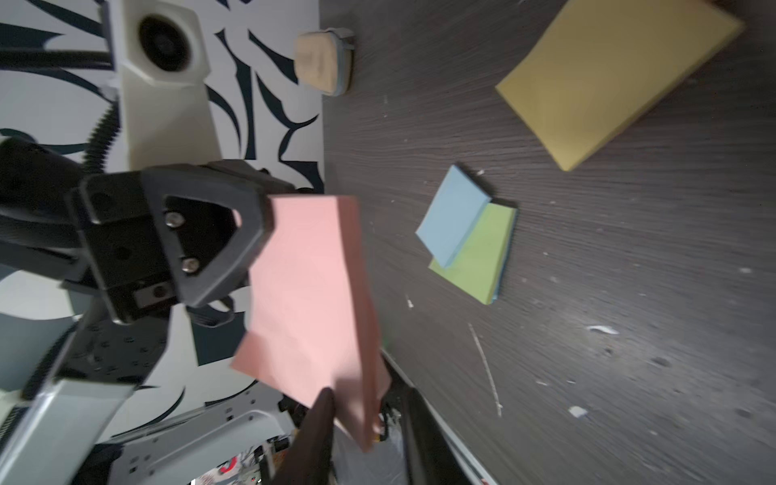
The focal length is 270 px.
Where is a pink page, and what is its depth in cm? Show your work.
Pixel: (311, 340)
Edges: (304, 405), (345, 196)
Span in pixels = sqrt((345 - 304)^2 + (405 - 196)^2) = 213 px
True span ≈ 7.9 cm
Distance from the camera = focal length * true span / span in pixels = 270 * 7.9 / 213 = 10.0 cm
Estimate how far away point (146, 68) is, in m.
0.13
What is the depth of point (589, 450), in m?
0.18
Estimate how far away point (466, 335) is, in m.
0.27
